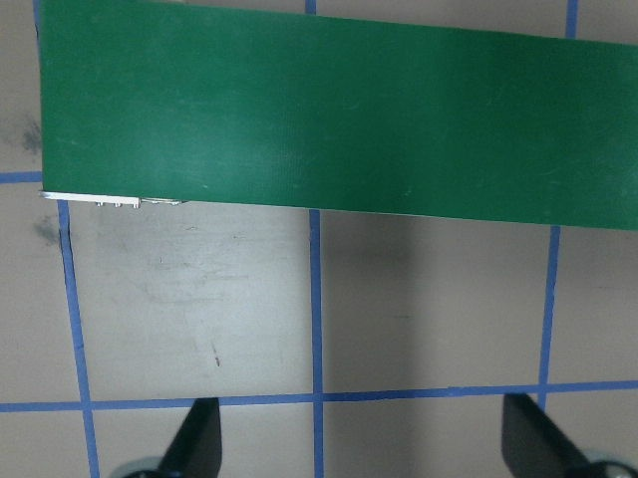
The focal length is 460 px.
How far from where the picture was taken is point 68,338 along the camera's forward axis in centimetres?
46.3

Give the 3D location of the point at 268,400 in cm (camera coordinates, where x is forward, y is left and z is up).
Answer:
(48.3, 5.7, -17.1)

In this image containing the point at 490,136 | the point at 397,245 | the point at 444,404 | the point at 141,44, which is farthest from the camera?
the point at 444,404

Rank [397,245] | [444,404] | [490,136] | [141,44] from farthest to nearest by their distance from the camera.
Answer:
1. [444,404]
2. [397,245]
3. [490,136]
4. [141,44]

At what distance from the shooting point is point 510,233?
46.1 cm

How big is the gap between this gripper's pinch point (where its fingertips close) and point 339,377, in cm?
33.3

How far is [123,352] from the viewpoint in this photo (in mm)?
468

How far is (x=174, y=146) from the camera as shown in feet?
1.193

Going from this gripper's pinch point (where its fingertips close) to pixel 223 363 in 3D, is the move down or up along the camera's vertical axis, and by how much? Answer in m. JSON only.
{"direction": "down", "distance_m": 0.071}

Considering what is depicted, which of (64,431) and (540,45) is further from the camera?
(64,431)

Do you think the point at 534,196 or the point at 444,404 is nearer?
the point at 534,196

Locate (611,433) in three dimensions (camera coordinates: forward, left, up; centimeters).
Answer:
(50.6, -31.8, -21.6)

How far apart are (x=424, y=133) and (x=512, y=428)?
27.5 cm

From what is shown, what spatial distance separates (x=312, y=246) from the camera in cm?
45.6

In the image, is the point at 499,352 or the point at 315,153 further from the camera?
the point at 499,352

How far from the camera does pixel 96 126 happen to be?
35.9 cm

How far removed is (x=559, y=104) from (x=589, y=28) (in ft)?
0.383

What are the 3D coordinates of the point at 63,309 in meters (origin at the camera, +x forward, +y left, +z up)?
(0.457, 0.258, -0.071)

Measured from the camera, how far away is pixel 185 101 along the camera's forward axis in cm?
36.0

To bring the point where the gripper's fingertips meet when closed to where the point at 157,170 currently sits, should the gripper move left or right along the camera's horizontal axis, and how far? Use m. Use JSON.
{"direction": "left", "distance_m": 0.143}

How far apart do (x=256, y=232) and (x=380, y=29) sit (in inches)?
8.38

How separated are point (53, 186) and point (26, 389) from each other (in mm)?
243

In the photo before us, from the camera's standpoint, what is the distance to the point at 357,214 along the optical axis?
45.2cm

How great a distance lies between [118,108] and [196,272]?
0.171 m

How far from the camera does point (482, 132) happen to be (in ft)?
1.230

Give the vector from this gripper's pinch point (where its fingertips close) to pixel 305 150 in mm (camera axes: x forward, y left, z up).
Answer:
(209, 26, 128)

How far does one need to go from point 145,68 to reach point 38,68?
0.139 meters
